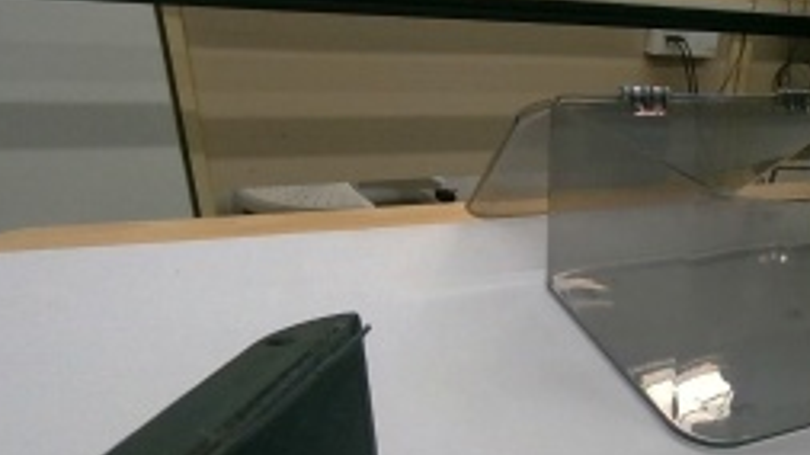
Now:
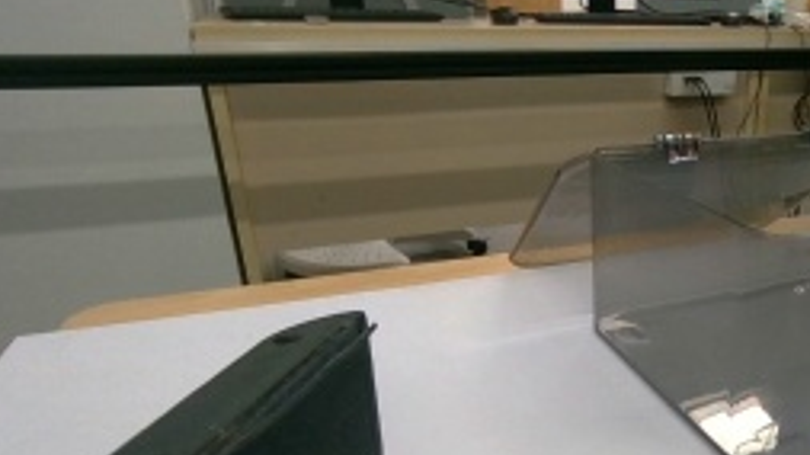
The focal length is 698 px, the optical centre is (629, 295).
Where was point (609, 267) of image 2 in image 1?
[565, 222]
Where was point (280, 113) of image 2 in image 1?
[240, 42]
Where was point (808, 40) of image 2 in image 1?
[794, 6]
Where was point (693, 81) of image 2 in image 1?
[674, 40]
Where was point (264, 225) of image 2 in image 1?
[219, 159]
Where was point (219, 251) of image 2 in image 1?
[170, 183]
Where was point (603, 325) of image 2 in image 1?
[555, 282]
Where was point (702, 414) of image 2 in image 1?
[649, 381]
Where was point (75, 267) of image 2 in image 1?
[12, 190]
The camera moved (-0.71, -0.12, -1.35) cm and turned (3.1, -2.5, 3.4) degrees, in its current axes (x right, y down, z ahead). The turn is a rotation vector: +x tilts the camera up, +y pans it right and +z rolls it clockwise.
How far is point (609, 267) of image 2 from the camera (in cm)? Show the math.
Same point in image 1: (565, 222)
Lens distortion: small
Without the rotation = (565, 222) rotated by (-3.1, 2.5, -3.4) degrees = (593, 263)
Parallax in x = 593 - 609 = -16 px
Pixels from centre = 593 - 629 = -36 px
Depth = (focal length * move right - pixels from centre * move ahead) / parallax = (698 * (-0.71) - (-36) * (-1.35)) / (-16) = (-495.58 - 48.6) / (-16) = -544.18 / (-16) = 34.0 cm
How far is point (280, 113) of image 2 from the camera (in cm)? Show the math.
Same point in image 1: (240, 42)
Lens distortion: small
Without the rotation = (240, 42) rotated by (-3.1, 2.5, -3.4) degrees = (273, 111)
Parallax in x = 273 - 280 = -7 px, too small to triangulate
Depth by eye ≈ 127.8 cm
